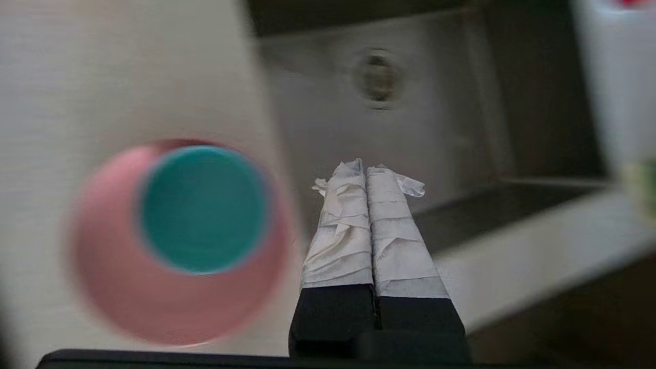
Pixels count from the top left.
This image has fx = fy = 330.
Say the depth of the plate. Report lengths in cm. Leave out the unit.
31.7
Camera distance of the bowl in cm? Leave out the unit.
31.3
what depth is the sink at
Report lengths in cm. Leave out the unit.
67.6
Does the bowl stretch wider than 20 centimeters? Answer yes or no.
No
